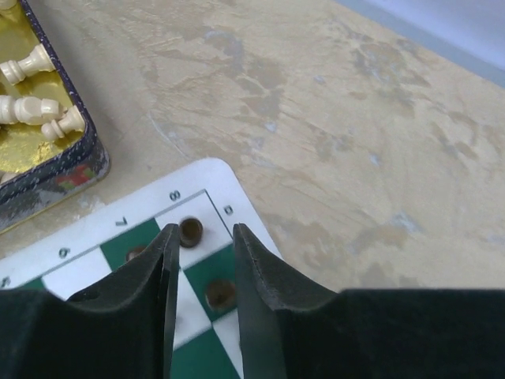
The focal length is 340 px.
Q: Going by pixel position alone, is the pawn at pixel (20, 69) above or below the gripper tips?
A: Above.
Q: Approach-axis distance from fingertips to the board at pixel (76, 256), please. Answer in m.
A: 0.017 m.
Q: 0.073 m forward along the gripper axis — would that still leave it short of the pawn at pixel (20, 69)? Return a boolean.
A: True
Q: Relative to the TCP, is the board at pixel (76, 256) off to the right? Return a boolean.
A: False
